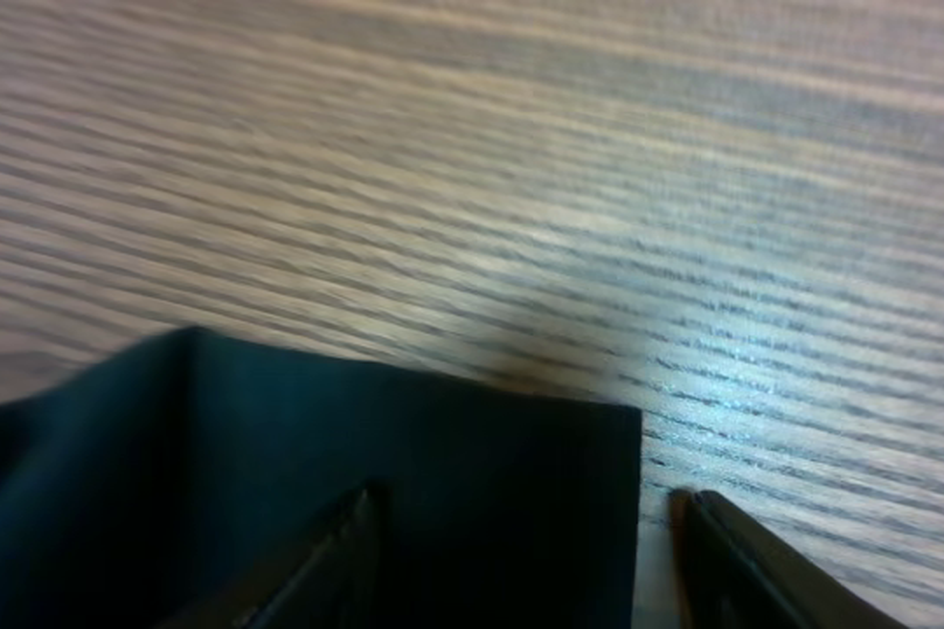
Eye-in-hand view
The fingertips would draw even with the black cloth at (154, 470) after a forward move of 1.5 cm.
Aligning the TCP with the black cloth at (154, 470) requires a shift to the left.
